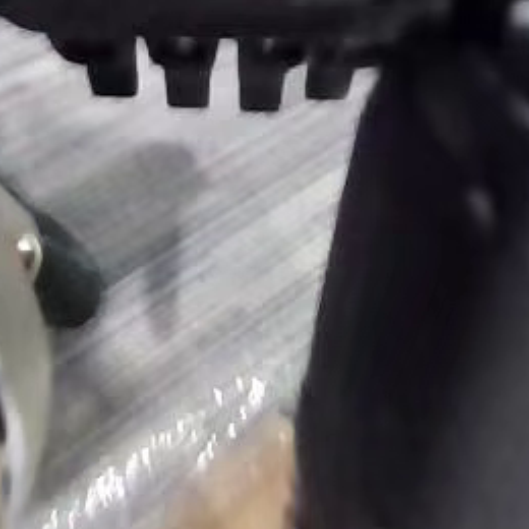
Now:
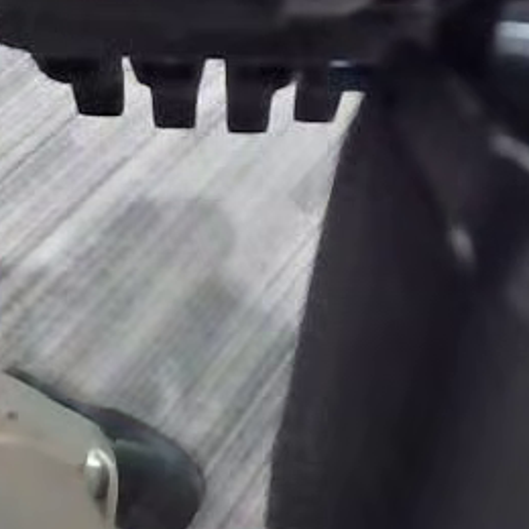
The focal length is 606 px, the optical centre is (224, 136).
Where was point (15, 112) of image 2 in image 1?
out of view
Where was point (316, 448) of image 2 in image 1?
on the gripper
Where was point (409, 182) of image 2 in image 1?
on the gripper
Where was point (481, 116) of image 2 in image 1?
on the gripper
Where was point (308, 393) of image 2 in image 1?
on the gripper
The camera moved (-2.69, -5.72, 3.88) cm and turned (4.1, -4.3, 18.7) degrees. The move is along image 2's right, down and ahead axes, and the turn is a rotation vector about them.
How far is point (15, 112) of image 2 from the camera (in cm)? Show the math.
In image 1: out of view, so can't triangulate
Estimated depth ≈ 60.2 cm
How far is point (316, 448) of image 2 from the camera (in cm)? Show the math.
In image 1: it moves with the camera, so can't triangulate
Estimated depth ≈ 6.6 cm
